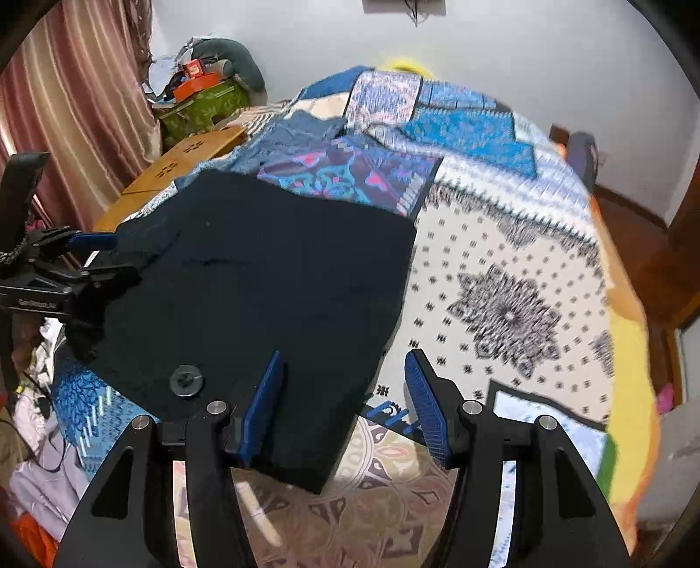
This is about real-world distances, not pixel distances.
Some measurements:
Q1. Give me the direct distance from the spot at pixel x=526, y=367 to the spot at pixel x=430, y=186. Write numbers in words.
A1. Twenty-two centimetres.

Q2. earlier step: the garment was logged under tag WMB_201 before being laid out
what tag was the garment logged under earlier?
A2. WMB_201

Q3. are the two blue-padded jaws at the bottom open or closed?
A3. they're open, with a gap between them.

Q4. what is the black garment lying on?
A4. it's lying on a patterned patchwork cover.

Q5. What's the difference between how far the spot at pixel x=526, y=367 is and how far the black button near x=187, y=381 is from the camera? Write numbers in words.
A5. Four centimetres.

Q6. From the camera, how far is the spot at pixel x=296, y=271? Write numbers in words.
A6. Eighteen centimetres.

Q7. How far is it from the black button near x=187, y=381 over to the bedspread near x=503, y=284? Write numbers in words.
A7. Twenty-four centimetres.

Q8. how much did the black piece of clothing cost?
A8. can't tell from the photo

